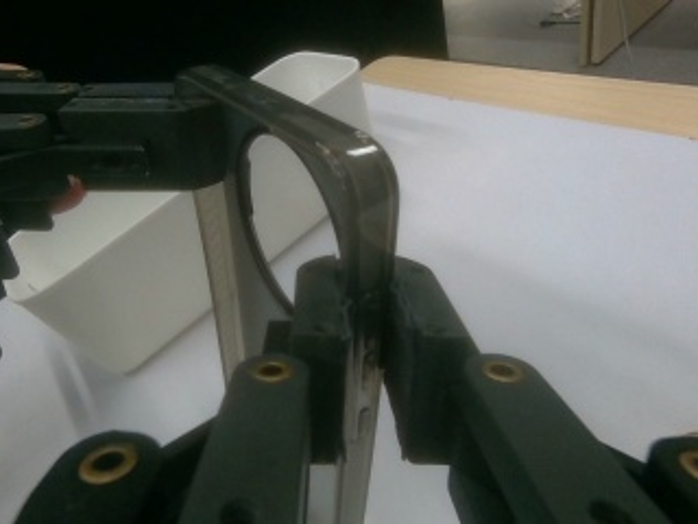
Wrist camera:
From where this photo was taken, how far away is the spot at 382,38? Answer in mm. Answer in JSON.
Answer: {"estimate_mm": 1316}
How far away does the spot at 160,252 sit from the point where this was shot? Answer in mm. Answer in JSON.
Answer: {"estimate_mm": 292}
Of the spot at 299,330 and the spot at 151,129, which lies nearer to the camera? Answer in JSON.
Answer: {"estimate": "spot at 299,330"}
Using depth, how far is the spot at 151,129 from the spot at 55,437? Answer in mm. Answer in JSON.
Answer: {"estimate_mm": 287}
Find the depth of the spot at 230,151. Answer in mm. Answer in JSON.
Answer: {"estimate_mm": 118}
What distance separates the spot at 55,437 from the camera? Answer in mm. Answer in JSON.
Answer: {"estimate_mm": 299}
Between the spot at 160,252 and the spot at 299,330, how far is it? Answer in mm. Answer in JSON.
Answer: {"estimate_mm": 245}
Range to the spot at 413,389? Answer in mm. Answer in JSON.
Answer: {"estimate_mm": 75}
